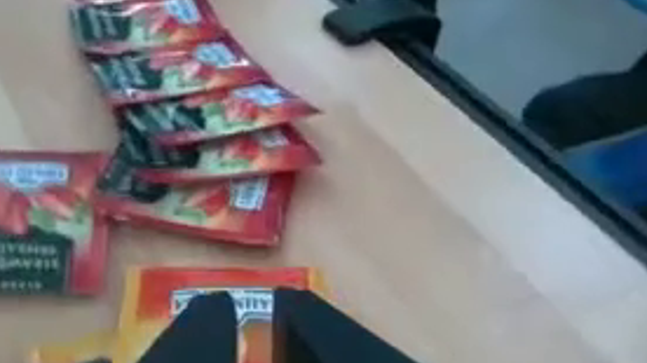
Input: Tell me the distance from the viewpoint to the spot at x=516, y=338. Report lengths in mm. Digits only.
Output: 269
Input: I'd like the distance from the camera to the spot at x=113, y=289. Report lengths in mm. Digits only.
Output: 258
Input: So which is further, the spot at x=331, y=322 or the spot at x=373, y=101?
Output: spot at x=373, y=101
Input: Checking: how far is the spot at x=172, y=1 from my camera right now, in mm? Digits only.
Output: 398
